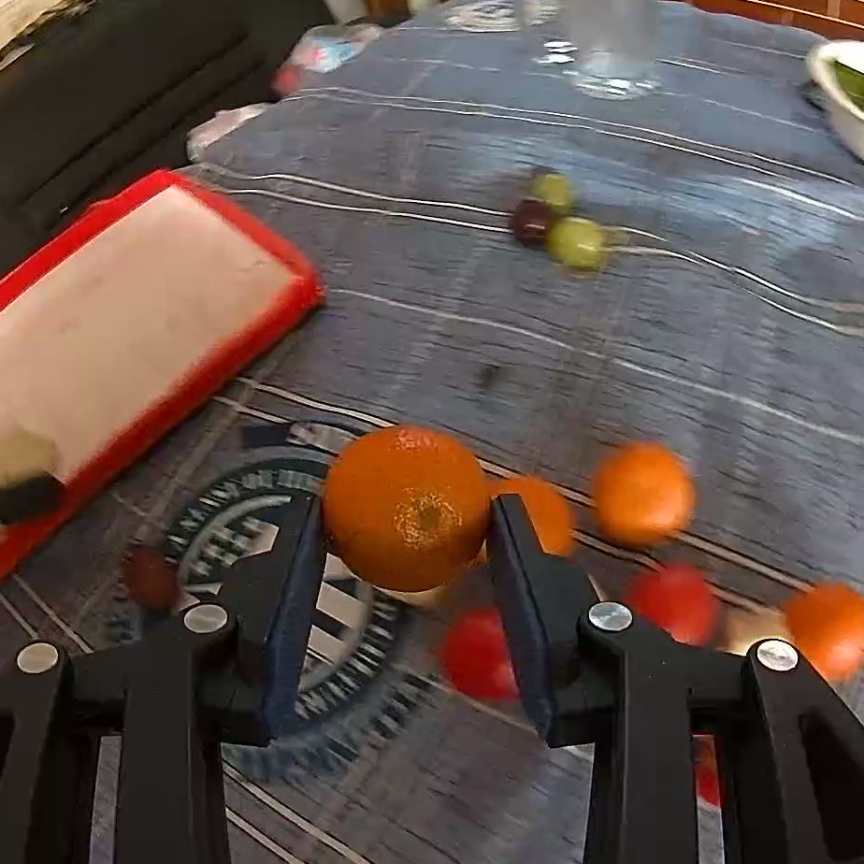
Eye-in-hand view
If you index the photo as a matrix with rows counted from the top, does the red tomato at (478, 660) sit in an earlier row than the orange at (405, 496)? no
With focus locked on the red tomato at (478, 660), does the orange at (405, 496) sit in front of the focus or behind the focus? in front of the focus
